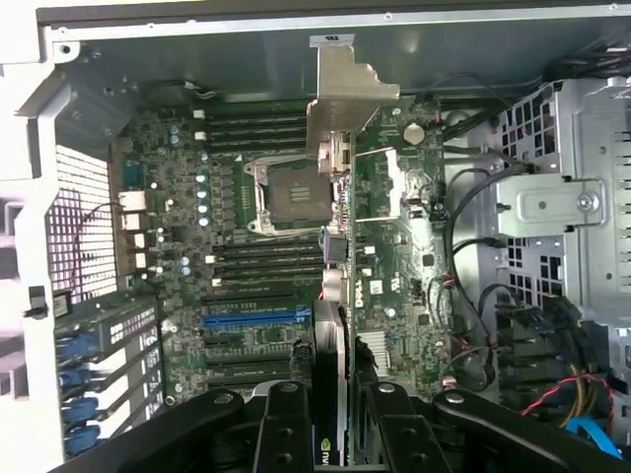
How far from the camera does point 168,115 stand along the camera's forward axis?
36.7 cm

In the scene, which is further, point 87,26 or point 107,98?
point 107,98

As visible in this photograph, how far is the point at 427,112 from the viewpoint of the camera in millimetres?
376

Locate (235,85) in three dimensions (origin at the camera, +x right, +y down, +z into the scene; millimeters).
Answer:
(-69, -135, 334)

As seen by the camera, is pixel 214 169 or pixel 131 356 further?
pixel 214 169

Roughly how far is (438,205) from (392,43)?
0.543ft

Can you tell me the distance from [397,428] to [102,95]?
0.290m

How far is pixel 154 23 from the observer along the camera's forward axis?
0.221 meters

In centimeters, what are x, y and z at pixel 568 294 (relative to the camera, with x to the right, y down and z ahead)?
(20.2, 4.2, 30.6)

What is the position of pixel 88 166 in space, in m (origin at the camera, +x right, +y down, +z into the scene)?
(-0.176, -0.058, 0.299)

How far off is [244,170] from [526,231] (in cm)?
25.1

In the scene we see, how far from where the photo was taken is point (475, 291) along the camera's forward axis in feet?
1.295

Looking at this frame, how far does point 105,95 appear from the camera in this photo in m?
0.277

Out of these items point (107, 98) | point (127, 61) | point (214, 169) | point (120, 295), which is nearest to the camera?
point (127, 61)

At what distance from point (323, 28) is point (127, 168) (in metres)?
0.228

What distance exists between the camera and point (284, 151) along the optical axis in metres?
0.372

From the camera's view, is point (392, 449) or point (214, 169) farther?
point (214, 169)

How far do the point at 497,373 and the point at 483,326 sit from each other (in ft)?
0.161

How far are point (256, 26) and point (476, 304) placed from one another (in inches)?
12.64

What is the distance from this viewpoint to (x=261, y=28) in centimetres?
22.4

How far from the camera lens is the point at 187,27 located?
222 mm

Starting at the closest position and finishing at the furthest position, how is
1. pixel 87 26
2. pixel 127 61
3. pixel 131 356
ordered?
1. pixel 87 26
2. pixel 127 61
3. pixel 131 356

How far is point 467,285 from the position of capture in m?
0.394
